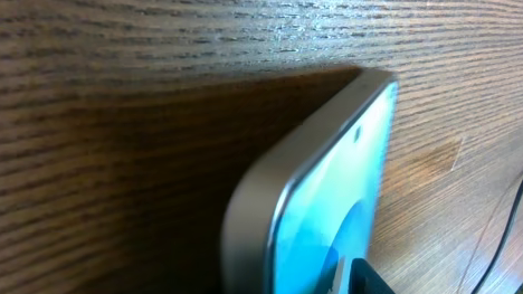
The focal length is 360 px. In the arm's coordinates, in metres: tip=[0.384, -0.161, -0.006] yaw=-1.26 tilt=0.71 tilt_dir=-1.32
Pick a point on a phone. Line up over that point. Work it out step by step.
Phone: pixel (296, 233)
Spot straight below the gripper: (299, 276)
Error right in the image: about -0.011 m
Error up in the image: about 0.030 m
Image right, in the arm's axes = (cos(yaw), sin(yaw)) = (cos(-1.26), sin(-1.26)) = (0.306, -0.952)
Image up, in the arm's axes = (-sin(yaw), cos(yaw)) = (0.952, 0.306)
Move = error right * image right + error up * image up = -0.011 * (0.306, -0.952) + 0.030 * (0.952, 0.306) = (0.025, 0.020) m
Goal = tip + move = (0.384, -0.161) + (0.025, 0.020) = (0.409, -0.141) m
Length of the move = sqrt(0.025^2 + 0.020^2) = 0.032 m
Lined up already (within 0.02 m)? 0.032 >= 0.02, so no
